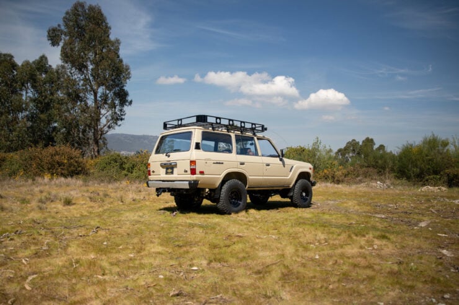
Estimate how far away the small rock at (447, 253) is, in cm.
443.4
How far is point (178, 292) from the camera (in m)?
3.229
